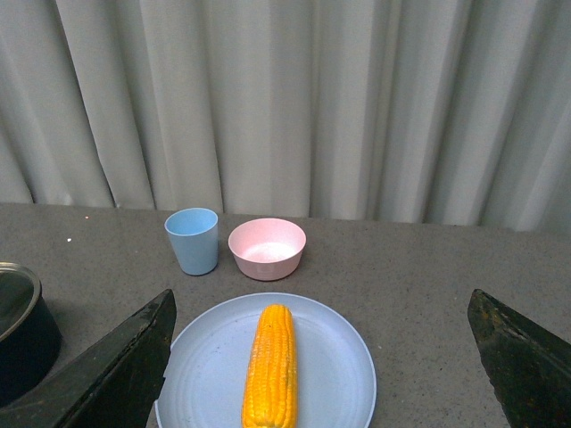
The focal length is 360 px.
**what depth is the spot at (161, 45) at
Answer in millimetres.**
536 mm

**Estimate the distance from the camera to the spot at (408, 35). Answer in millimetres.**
552 mm

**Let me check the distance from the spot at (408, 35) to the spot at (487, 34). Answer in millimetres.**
115 mm

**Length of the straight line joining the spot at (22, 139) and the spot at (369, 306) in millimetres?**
713 mm

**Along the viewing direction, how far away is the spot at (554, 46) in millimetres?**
528 mm

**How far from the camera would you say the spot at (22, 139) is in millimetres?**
685 mm

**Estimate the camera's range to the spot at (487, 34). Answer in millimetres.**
531 mm

